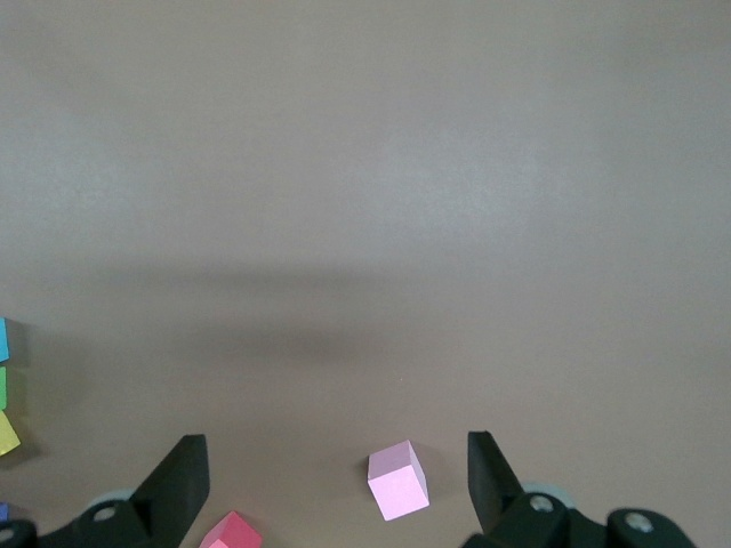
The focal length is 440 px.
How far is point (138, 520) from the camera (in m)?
0.10
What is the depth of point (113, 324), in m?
0.60
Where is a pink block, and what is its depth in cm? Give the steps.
Pixel: (396, 482)
Endpoints: (385, 450), (409, 511)
Apparent size = √((409 - 385)² + (511 - 450)²) = 66 px
Real size ≈ 7.9 cm
Distance from the camera = focal length × real size / apparent size = 440 × 7.9 / 66 = 52.7 cm
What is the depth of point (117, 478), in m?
0.62
